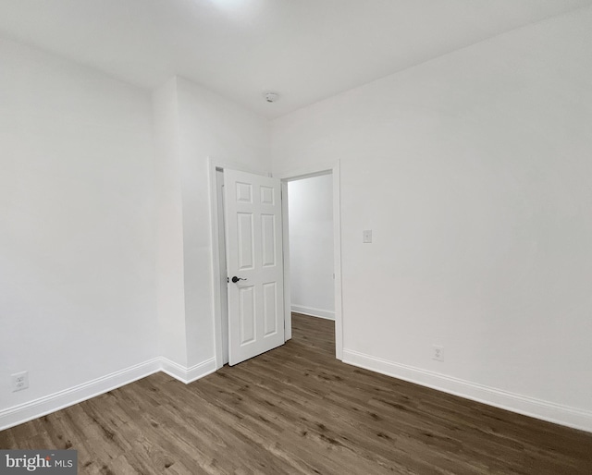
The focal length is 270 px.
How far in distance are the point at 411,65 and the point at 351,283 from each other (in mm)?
2110

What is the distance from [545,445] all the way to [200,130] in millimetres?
3588

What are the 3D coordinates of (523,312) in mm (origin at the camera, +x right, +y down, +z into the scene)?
(1687, 560, 2041)

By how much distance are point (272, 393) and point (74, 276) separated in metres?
1.94

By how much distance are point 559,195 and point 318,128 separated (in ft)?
7.11

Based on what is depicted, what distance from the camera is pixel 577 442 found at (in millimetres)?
1744

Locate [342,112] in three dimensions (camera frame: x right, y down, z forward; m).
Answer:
(0.49, -1.32, 2.89)

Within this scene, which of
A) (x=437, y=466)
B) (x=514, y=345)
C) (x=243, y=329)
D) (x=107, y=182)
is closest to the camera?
(x=437, y=466)

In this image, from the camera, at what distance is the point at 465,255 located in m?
2.26

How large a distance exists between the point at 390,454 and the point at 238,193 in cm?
251

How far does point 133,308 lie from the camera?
106 inches

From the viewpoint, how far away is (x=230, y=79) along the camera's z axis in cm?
260

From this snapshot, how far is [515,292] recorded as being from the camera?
2.06 m

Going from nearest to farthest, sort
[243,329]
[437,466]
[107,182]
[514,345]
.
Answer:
[437,466] < [514,345] < [107,182] < [243,329]

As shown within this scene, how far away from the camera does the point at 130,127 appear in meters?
2.68

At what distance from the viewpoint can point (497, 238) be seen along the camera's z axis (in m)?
2.13

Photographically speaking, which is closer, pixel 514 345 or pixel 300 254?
pixel 514 345

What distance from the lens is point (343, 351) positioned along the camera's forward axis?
9.68 ft

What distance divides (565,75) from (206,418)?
3.52 m

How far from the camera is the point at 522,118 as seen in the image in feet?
6.64

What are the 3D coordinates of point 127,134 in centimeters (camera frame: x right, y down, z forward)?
(-163, -100, 265)

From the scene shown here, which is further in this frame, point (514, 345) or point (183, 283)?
point (183, 283)

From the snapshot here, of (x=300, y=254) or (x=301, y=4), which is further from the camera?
(x=300, y=254)
